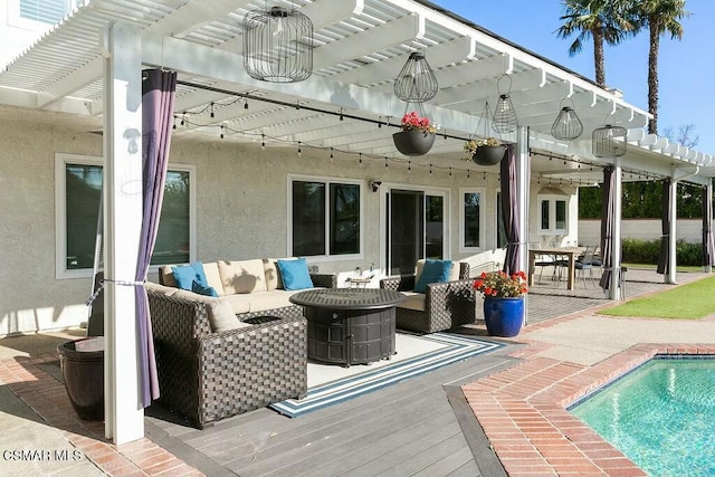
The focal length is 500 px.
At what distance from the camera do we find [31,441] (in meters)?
3.58

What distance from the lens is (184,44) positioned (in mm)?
4113

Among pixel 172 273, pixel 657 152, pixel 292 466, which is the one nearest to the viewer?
pixel 292 466

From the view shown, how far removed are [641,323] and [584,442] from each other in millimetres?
5381

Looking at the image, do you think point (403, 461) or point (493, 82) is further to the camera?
point (493, 82)

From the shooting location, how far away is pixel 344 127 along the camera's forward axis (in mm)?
7488

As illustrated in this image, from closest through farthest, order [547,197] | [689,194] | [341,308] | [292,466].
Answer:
1. [292,466]
2. [341,308]
3. [547,197]
4. [689,194]

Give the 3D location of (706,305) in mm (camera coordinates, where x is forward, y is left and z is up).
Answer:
(9969, -6932, -1331)

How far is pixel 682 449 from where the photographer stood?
388cm

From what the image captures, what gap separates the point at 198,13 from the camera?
3656mm

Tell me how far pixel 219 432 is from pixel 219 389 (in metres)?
0.32

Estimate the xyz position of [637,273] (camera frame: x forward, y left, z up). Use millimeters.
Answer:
(16281, -9076, -1123)

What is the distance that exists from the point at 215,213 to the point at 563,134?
592 cm

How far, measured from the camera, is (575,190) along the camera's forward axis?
17.6m

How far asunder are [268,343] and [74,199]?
15.4 feet

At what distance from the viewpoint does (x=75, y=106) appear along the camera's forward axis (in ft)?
19.8

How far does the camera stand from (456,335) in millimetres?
6945

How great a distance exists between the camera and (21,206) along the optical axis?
262 inches

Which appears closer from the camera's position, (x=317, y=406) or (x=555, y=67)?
(x=317, y=406)

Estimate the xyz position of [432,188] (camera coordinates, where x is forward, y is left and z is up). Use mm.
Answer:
(12562, -1887, 1258)

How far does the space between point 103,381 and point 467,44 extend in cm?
431

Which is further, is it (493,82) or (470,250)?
(470,250)

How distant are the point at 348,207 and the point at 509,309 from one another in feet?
15.8
